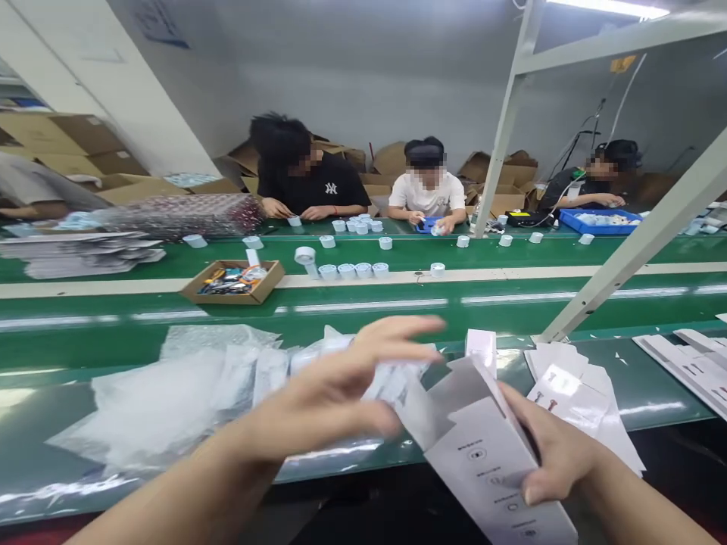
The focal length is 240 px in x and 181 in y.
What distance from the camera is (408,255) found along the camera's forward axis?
3.747 ft

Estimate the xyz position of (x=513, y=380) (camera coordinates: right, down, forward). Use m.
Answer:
(0.358, 0.357, 0.513)

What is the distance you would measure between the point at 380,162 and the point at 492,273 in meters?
3.385

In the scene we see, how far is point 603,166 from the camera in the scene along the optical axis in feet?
4.099

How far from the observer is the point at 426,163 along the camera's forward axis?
1076 mm

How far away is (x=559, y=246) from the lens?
105.4cm

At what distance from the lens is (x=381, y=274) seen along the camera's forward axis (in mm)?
904

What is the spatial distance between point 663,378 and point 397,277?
0.863m

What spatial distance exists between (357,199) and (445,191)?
0.515 meters

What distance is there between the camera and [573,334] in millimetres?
569

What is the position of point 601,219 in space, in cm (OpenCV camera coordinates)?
(124.0, -38.4, 97.1)

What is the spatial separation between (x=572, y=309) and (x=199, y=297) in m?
1.075

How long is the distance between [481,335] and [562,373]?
0.226 metres

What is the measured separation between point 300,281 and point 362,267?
22.8 cm

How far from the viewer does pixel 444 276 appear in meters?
0.866

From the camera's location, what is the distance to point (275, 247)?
129.3 cm

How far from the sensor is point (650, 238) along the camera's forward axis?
248 millimetres

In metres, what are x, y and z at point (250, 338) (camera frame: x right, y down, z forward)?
(-0.270, 0.221, 0.728)
